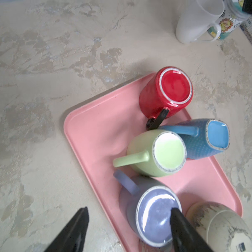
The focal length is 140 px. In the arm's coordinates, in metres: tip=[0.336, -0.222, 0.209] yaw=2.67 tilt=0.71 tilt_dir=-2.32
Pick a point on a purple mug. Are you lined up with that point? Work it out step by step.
Purple mug: pixel (156, 215)
Going straight down, the gripper lands at: (105, 170)
Error right in the image ≈ 0.067 m
Error up in the image ≈ -0.052 m
Image right, in the arm's axes = (cos(yaw), sin(yaw)) = (cos(2.67), sin(2.67)) = (-0.891, 0.454)
Image up, in the arm's axes = (-sin(yaw), cos(yaw)) = (-0.454, -0.891)
Move = error right · image right + error up · image up = 0.067 · (-0.891, 0.454) + (-0.052) · (-0.454, -0.891) = (-0.036, 0.077) m
Target = tip + move = (0.336, -0.222) + (-0.036, 0.077) = (0.300, -0.145) m
Distance to move = √((-0.036)² + 0.077²) = 0.085 m
Lined up (within 0.02 m)? 0.085 ≥ 0.02, so no
